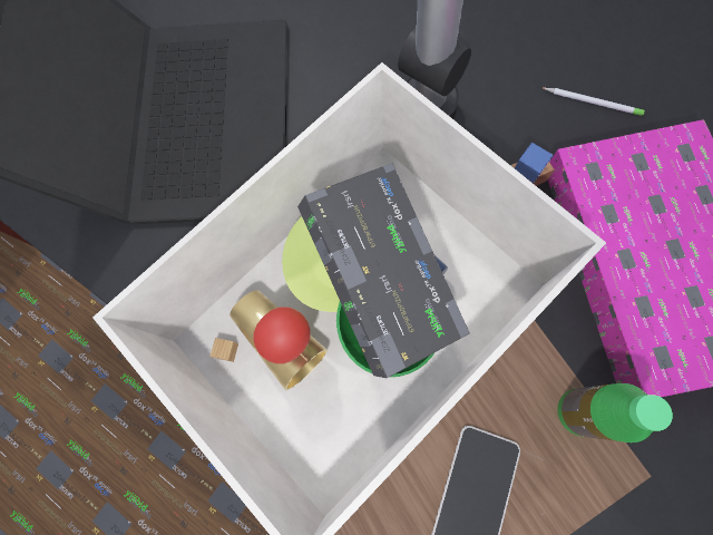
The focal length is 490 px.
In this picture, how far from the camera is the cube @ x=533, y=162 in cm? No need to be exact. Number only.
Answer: 61
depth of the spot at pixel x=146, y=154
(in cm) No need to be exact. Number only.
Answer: 71
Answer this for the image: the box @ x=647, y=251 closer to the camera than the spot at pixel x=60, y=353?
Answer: yep
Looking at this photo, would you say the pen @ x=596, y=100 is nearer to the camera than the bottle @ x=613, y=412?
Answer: nope
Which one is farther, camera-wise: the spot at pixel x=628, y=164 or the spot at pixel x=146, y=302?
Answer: spot at pixel x=628, y=164
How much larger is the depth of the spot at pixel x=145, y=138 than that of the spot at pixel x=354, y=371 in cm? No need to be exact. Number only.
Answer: 10
